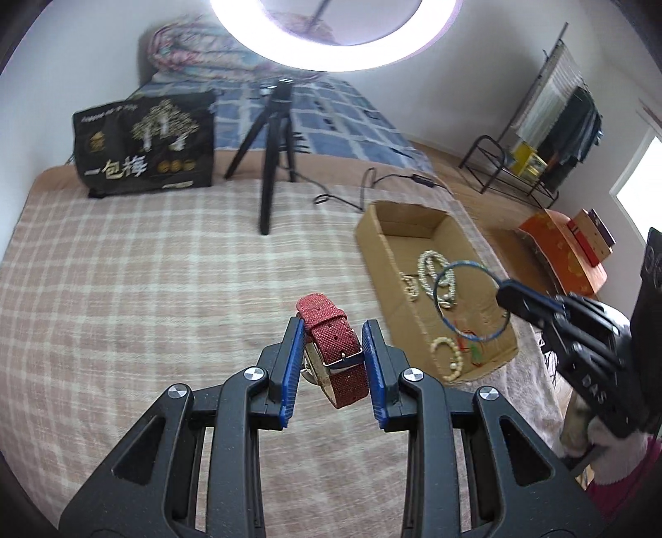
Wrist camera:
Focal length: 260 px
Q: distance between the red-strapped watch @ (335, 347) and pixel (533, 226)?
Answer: roughly 179.6 cm
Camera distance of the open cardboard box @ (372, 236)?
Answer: Looks like 32.3 cm.
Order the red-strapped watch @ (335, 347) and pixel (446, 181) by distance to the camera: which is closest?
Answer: The closer one is the red-strapped watch @ (335, 347).
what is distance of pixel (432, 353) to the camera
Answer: Estimated at 21.9 cm.
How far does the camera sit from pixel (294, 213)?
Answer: It's 37.2 cm away.
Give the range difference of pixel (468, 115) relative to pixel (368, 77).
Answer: Pixel (468, 115) sits 33.0 cm further back.
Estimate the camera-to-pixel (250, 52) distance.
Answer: I'd estimate 67.4 cm.
